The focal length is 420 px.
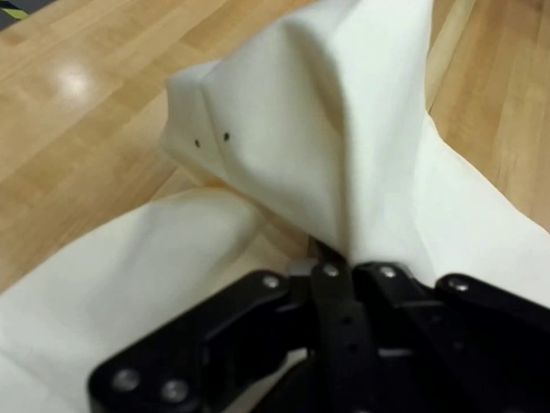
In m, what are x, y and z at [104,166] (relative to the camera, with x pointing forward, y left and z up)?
(0.294, 0.121, 0.028)

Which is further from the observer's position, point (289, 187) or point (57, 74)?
point (57, 74)

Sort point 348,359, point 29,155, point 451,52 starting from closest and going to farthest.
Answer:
point 348,359, point 29,155, point 451,52

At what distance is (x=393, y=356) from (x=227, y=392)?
4.1 cm

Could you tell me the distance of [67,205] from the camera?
0.272 m

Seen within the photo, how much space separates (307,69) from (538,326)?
10.1cm

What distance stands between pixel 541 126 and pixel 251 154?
19.05 inches

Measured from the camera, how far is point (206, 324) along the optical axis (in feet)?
0.324

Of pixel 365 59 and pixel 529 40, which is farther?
pixel 529 40

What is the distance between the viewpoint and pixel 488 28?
1.936 ft

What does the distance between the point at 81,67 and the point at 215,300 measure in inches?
11.66

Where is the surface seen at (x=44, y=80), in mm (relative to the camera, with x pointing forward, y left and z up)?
(316, 176, 97)

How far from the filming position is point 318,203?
0.148 m

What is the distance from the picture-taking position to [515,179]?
1.469 feet

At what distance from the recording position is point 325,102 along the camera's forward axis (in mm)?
143

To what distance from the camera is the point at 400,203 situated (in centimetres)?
14.8

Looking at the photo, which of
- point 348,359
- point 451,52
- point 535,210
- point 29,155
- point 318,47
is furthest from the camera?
point 451,52

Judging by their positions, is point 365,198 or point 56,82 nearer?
point 365,198

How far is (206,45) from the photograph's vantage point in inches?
15.50

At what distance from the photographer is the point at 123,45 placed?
358 millimetres

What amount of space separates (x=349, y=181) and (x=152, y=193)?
0.192 metres

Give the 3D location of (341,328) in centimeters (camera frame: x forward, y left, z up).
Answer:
(9.3, -1.5, -2.7)

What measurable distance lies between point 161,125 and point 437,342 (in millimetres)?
281
